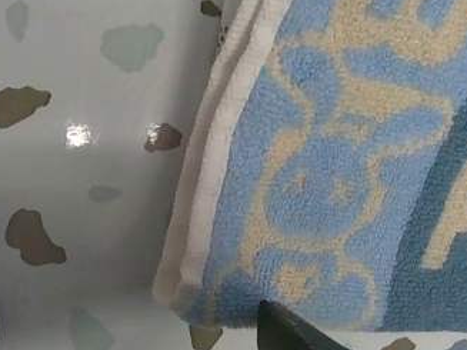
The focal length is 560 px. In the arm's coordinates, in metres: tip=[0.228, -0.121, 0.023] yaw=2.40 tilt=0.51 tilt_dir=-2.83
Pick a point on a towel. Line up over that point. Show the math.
Towel: pixel (392, 175)
Spot straight below the gripper: (113, 285)
Gap right in the picture ≈ 0.073 m
Gap up in the picture ≈ 0.033 m
Picture right, in the arm's axes = (cos(yaw), sin(yaw)) = (cos(2.40), sin(2.40)) = (-0.737, 0.675)
Picture up, in the arm's axes = (-sin(yaw), cos(yaw)) = (-0.675, -0.737)
Move = gap right * picture right + gap up * picture up = 0.073 * (-0.737, 0.675) + 0.033 * (-0.675, -0.737) = (-0.076, 0.025) m
Goal = tip + move = (0.228, -0.121) + (-0.076, 0.025) = (0.152, -0.096) m
Length of the move = sqrt((-0.076)^2 + 0.025^2) = 0.080 m
Lined up already (within 0.02 m)? 0.080 >= 0.02, so no
